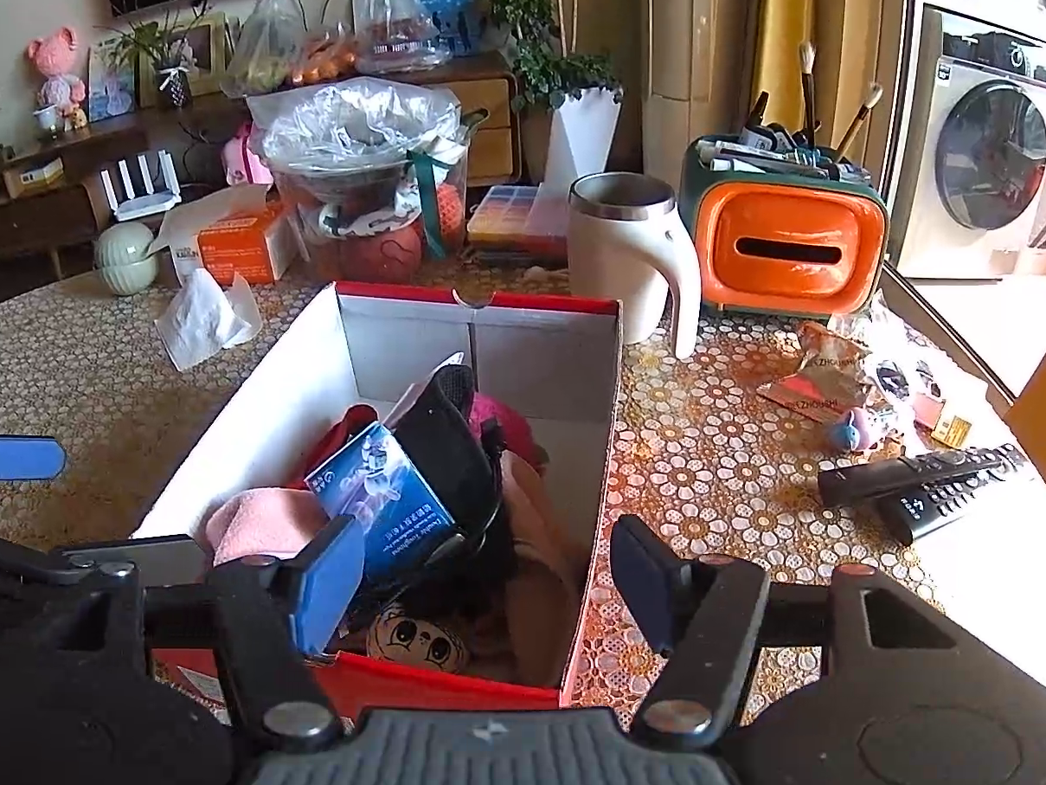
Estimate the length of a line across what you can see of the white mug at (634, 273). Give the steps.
Physical size ~ 14.6 cm
Edge pixels: (634, 173), (634, 343)
Size in pixels = 343 - 173 = 170 px
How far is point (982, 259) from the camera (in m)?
1.56
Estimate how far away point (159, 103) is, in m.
1.69
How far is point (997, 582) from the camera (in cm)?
31.3
